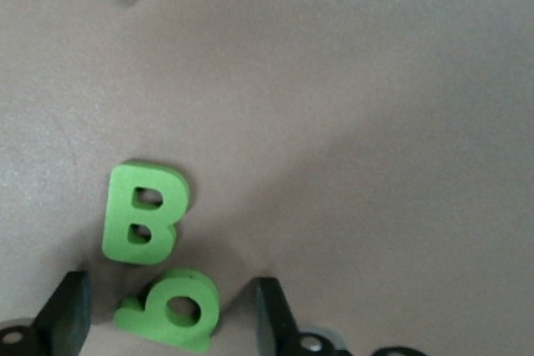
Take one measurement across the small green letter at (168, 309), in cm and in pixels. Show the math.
True size ≈ 2.5 cm
Edge pixels: (158, 341), (182, 269)
Apparent size = sqrt((182 - 158)^2 + (341 - 269)^2) = 76 px
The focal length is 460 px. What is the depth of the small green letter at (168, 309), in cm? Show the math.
Distance from the camera = focal length * true size / apparent size = 460 * 2.5 / 76 = 15.1 cm
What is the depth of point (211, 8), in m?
0.143
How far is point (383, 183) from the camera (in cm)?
14.7
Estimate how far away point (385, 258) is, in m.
0.150
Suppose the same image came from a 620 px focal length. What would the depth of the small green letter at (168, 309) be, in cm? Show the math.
Distance from the camera = focal length * true size / apparent size = 620 * 2.5 / 76 = 20.4 cm
